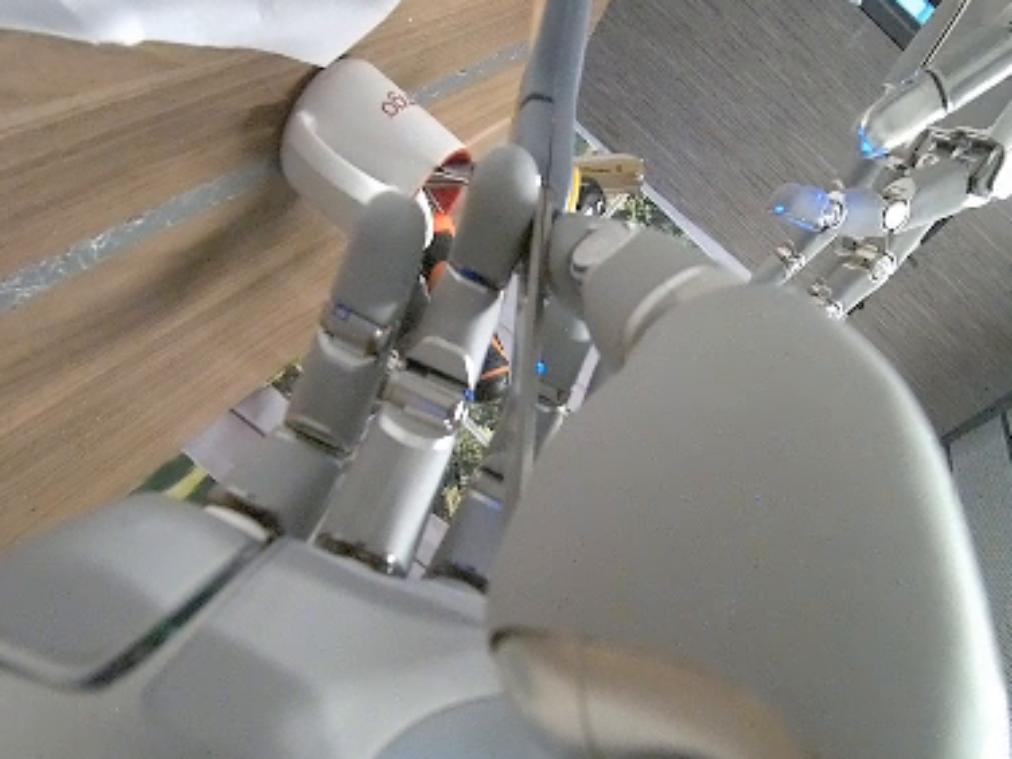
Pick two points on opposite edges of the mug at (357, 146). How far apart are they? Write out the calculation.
Physical size ~ 8.8 cm
Edge pixels: (308, 202), (407, 92)
Apparent size = sqrt((407 - 308)**2 + (202 - 92)**2) = 148 px
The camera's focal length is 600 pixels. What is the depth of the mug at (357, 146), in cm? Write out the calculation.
Distance from the camera = focal length * physical size / apparent size = 600 * 8.8 / 148 = 35.7 cm
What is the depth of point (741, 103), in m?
1.799
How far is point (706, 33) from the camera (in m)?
1.745
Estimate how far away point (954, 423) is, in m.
2.106
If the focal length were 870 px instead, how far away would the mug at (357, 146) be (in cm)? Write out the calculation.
Distance from the camera = focal length * physical size / apparent size = 870 * 8.8 / 148 = 51.7 cm
